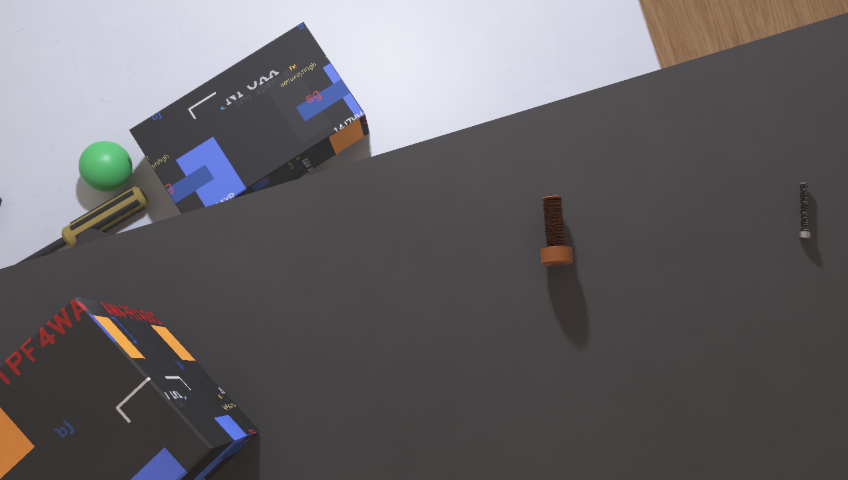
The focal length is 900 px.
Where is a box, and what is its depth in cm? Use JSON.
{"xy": [253, 124], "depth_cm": 71.8}
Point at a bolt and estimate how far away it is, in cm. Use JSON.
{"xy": [554, 234], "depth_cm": 35.4}
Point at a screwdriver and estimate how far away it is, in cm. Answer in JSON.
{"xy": [98, 219], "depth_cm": 74.8}
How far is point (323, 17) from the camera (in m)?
0.794
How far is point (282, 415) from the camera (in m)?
0.354
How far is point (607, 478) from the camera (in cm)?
35.0
